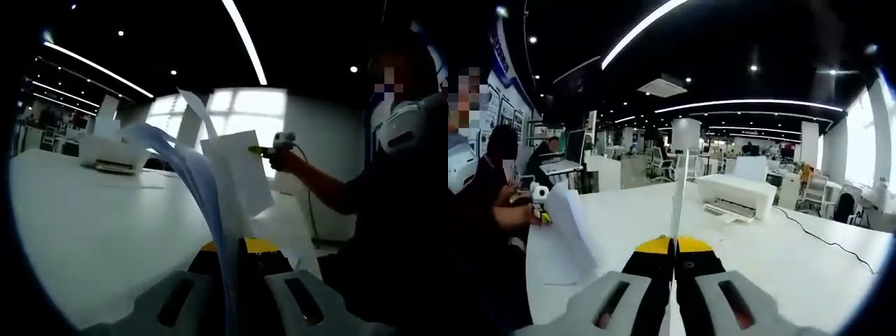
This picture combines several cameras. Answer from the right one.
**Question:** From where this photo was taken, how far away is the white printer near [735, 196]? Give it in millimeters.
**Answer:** 705

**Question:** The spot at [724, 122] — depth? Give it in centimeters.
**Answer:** 534.4

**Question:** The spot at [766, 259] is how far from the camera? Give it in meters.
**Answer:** 0.331

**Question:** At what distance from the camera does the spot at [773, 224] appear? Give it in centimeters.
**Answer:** 54.7

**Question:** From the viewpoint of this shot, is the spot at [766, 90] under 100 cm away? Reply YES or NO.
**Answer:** NO.

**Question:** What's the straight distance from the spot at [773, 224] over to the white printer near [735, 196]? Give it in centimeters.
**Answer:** 25.8

